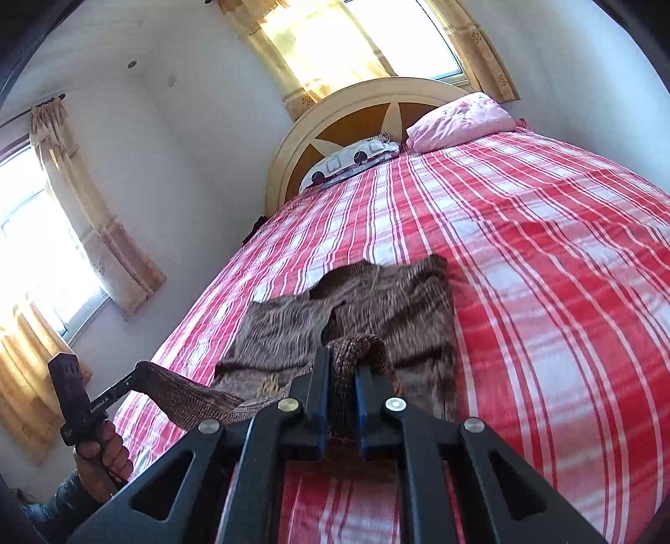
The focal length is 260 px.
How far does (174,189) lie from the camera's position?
1718mm

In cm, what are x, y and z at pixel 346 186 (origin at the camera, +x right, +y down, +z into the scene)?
(4.5, -49.3, 119.9)

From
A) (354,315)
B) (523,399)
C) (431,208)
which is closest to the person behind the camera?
(523,399)

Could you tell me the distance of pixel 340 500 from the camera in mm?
162

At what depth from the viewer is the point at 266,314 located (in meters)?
0.498

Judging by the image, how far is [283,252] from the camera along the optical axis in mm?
872

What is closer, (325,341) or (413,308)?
(413,308)

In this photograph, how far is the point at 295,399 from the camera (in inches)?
3.03

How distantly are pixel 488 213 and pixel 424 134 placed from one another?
34.98 inches

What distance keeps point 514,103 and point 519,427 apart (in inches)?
76.36

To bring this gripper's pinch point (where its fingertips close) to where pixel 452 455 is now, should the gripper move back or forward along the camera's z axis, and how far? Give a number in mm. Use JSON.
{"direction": "back", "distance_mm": 71}

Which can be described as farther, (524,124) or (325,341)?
(524,124)

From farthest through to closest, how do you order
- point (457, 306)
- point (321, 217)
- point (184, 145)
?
point (184, 145)
point (321, 217)
point (457, 306)

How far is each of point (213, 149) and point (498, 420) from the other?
7.761 ft

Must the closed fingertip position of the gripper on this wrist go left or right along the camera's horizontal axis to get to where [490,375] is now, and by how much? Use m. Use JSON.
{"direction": "right", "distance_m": 0.137}

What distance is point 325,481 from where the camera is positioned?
0.185m

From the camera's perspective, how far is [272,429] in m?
0.063

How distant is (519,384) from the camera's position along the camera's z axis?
0.546 ft

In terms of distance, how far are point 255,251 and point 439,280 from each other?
3.009 ft

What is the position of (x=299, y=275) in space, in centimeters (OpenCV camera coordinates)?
(-8.8, -2.6, 58.7)

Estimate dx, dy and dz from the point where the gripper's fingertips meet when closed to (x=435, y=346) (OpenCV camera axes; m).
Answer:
(0.092, 0.020, 0.098)

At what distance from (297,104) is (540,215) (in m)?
1.730

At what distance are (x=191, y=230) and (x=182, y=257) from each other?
27.0cm

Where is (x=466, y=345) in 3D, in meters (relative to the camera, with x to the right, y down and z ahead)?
(0.133, 0.061, 0.235)

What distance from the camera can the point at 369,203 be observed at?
80.9 cm

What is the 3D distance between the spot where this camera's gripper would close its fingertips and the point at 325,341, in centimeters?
23.1

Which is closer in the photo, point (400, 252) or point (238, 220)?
point (400, 252)
